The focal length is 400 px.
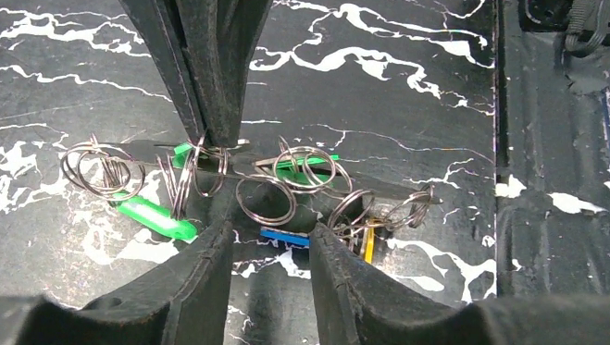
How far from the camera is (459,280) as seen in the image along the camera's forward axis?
211 millimetres

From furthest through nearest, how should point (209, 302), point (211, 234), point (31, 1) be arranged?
point (31, 1) → point (211, 234) → point (209, 302)

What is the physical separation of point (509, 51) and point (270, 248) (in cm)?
21.5

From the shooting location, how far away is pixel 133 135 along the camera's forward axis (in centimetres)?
23.1

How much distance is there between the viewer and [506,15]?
300 millimetres

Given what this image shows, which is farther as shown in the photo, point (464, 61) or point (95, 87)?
point (464, 61)

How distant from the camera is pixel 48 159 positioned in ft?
0.718

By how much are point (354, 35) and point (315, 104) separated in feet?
0.211

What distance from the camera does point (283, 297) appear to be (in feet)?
0.653

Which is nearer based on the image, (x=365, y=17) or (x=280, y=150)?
(x=280, y=150)

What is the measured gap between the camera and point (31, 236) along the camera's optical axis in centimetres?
20.0

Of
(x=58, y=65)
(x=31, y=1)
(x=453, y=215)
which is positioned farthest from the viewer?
(x=31, y=1)

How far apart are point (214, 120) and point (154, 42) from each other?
0.028 meters

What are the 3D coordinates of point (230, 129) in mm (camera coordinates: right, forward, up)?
(-24, 126, 14)

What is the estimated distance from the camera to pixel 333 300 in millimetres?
91

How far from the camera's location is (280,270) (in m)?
0.204

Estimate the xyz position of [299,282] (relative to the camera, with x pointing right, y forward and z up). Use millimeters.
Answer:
(-3, 203, -56)

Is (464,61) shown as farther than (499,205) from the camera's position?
Yes

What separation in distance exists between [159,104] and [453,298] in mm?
199

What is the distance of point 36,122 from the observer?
0.229 meters

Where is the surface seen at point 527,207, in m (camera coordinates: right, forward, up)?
(0.126, 0.236, -0.020)

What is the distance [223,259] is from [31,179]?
15.9 centimetres

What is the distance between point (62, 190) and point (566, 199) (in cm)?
28.7
